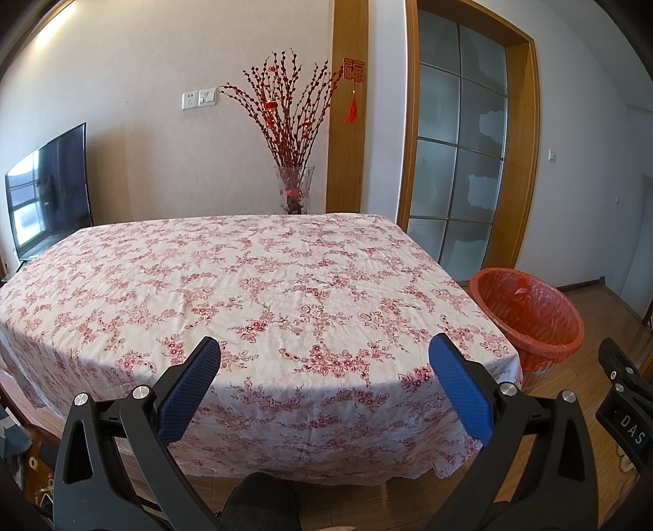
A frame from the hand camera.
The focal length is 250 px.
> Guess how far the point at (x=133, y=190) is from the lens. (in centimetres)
98.5 centimetres
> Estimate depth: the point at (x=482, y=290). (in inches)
19.2 inches
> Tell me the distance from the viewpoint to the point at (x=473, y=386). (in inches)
2.7 inches
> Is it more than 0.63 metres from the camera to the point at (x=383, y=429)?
no
